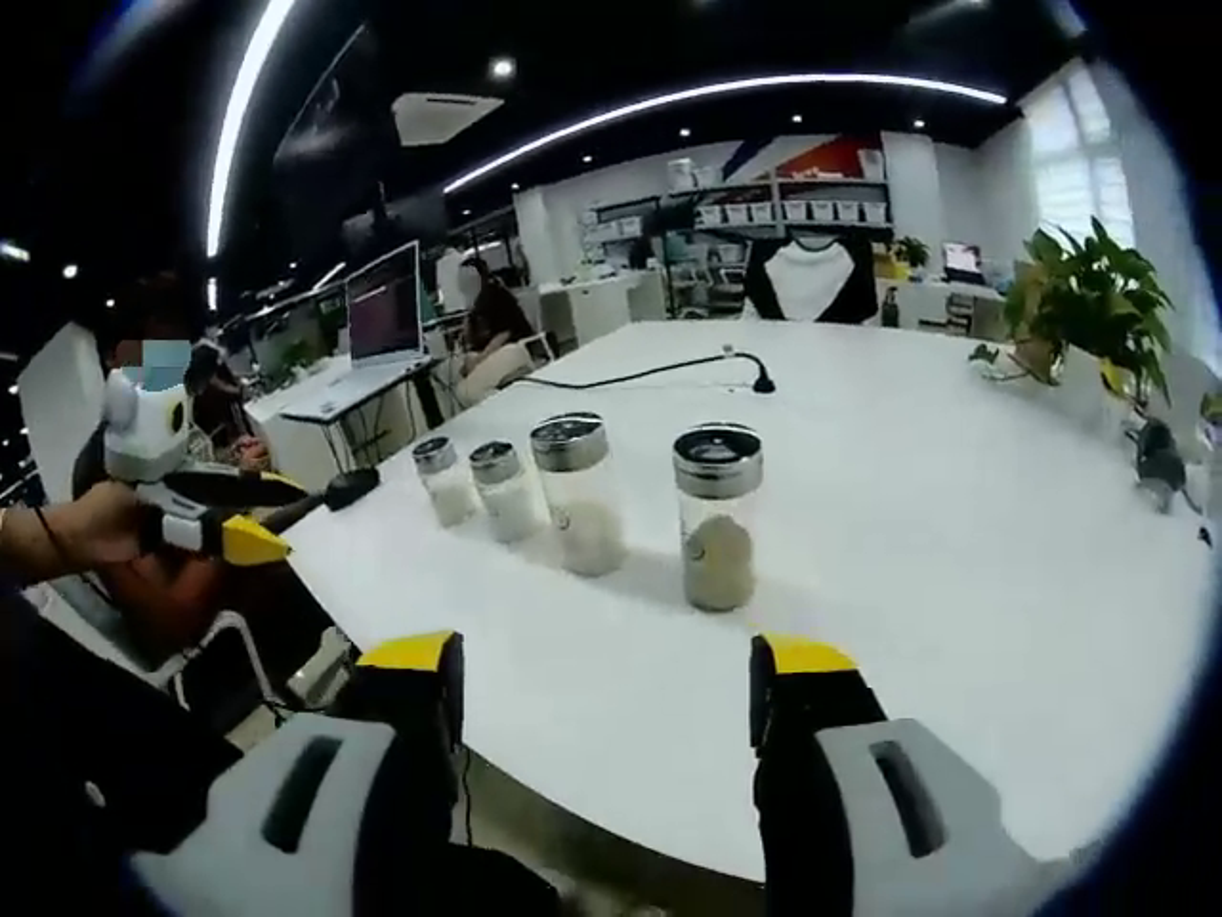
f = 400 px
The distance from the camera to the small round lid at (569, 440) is 270 millimetres.
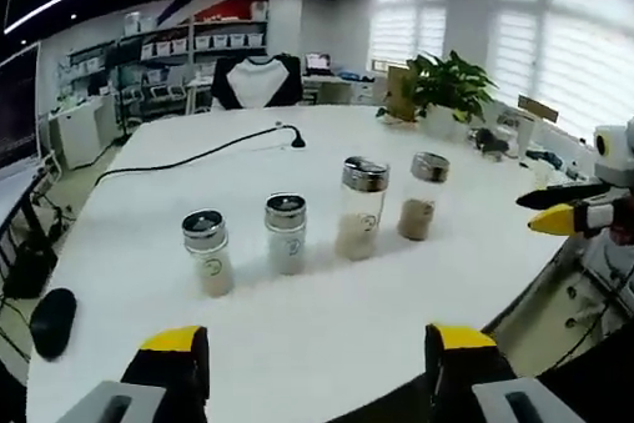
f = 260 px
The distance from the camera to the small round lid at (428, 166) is 327 millimetres.
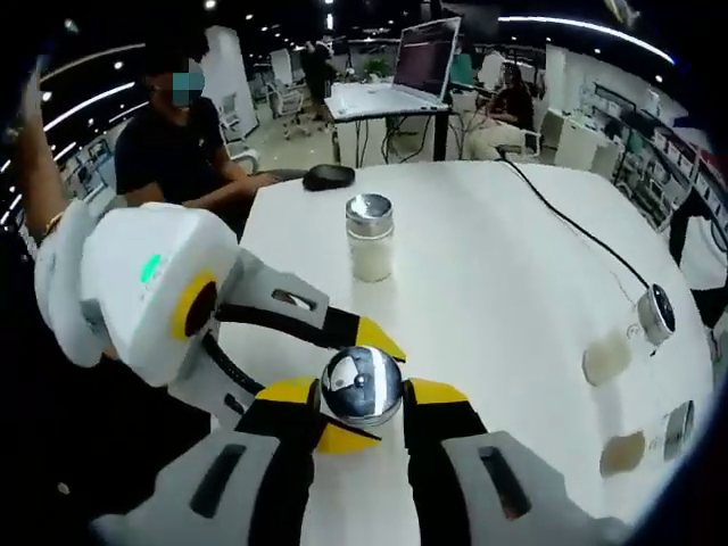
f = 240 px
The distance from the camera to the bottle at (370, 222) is 212 millimetres.
